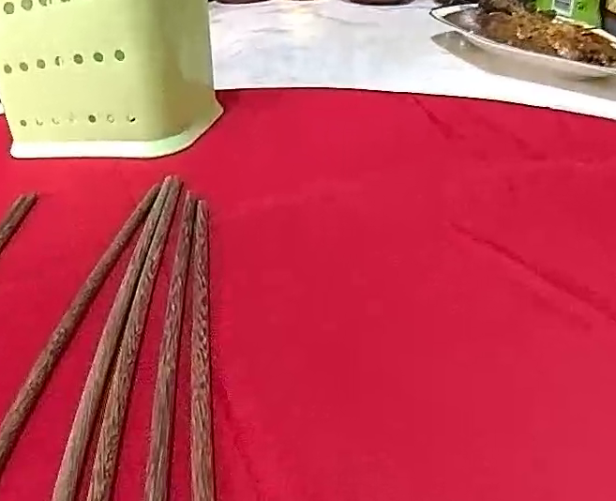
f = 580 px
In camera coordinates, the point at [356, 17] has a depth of 640 mm.
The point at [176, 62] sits 323 mm from the camera.
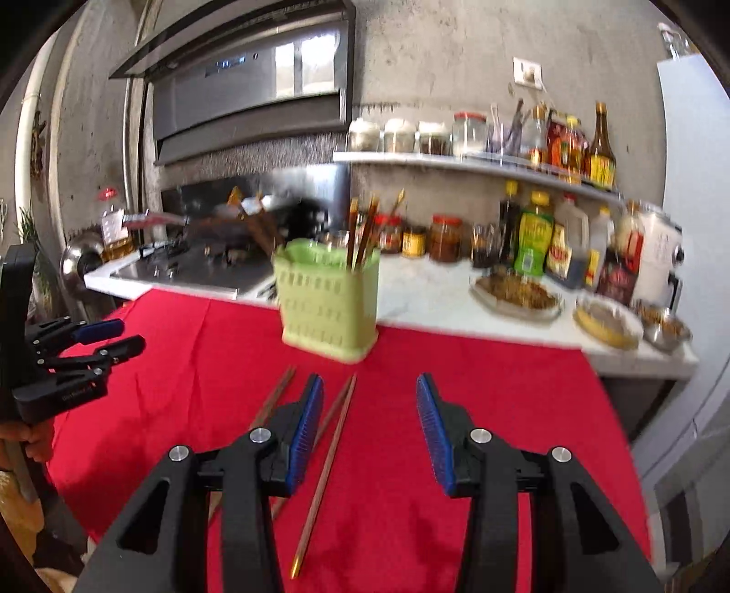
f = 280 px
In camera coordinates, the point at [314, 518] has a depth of 190 mm.
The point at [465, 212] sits 747 mm from the camera.
